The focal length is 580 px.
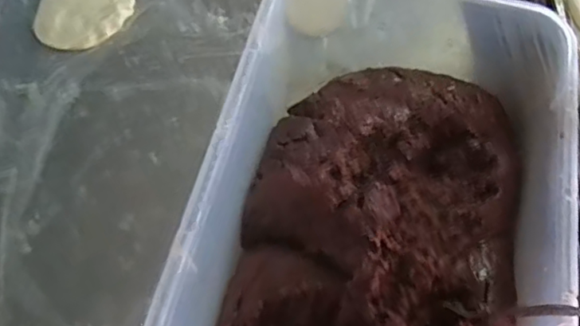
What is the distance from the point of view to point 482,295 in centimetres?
43.7

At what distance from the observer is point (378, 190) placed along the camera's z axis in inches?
18.56

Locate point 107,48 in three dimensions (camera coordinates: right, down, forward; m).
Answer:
(-0.183, -0.116, 0.645)

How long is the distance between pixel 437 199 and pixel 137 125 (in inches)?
11.86

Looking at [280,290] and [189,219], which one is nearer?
[189,219]

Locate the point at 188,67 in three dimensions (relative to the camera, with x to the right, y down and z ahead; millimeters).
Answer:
(-100, -97, 634)

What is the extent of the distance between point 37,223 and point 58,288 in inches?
2.55

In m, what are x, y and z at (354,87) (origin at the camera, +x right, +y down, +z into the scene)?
(0.064, -0.072, 0.560)

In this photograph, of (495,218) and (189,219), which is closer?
(189,219)

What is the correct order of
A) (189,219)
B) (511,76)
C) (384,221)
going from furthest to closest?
1. (511,76)
2. (384,221)
3. (189,219)

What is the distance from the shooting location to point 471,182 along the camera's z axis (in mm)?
507

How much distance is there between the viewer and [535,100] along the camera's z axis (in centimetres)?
53.3

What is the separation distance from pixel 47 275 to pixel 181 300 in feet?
0.615

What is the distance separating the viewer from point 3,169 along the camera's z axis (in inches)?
22.69

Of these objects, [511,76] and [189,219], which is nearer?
[189,219]

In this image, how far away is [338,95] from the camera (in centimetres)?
55.2

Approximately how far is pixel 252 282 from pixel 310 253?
0.173 feet

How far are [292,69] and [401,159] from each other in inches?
6.82

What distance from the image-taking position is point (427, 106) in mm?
543

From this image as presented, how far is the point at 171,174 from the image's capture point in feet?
1.877

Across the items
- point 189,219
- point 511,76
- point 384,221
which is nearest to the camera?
point 189,219

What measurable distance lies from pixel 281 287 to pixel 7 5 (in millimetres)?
435

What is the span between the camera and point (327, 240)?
46.6 centimetres
